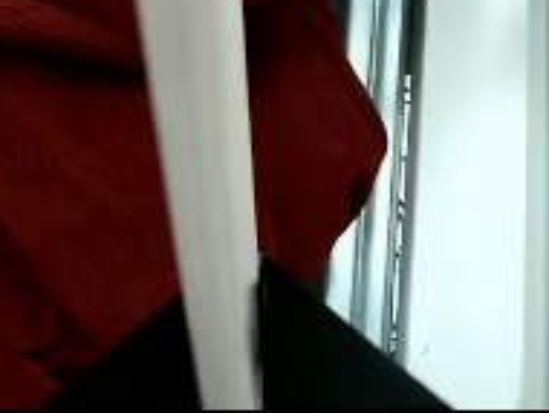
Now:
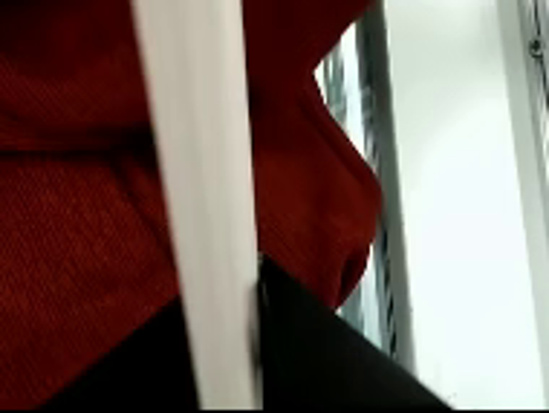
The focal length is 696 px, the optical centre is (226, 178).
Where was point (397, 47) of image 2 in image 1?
[429, 39]
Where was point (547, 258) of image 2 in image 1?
[542, 235]
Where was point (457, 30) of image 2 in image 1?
[485, 32]
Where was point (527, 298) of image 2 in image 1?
[518, 266]
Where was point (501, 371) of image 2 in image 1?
[486, 323]
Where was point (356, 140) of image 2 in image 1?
[383, 109]
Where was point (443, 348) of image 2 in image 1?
[436, 293]
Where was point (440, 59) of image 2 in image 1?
[466, 54]
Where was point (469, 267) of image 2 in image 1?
[469, 230]
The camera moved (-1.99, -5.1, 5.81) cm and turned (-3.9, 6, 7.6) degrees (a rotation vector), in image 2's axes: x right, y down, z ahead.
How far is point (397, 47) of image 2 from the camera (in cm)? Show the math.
Match in image 1: (429, 39)
Lens distortion: small
With the camera's turn undone = (429, 39) rotated by (3.9, -6, -7.6) degrees = (332, -28)
Parallax in y = -28 − 47 = -75 px
Pixels from centre = -28 − 178 = -206 px
Depth = (focal length × move down − pixels from centre × move ahead) / parallax = (696 × (-5.1) − (-206) × 5.81) / (-75) = (-3549.6 − (-1196.86)) / (-75) = -2352.74 / (-75) = 31.4 cm
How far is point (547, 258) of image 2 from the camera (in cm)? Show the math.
Match in image 1: (542, 235)
Lens distortion: small
With the camera's turn undone = (542, 235) rotated by (3.9, -6, -7.6) degrees = (459, 150)
Parallax in y = 150 − 258 = -108 px
Pixels from centre = 150 − 178 = -28 px
Depth = (focal length × move down − pixels from centre × move ahead) / parallax = (696 × (-5.1) − (-28) × 5.81) / (-108) = (-3549.6 − (-162.68)) / (-108) = -3386.92 / (-108) = 31.4 cm
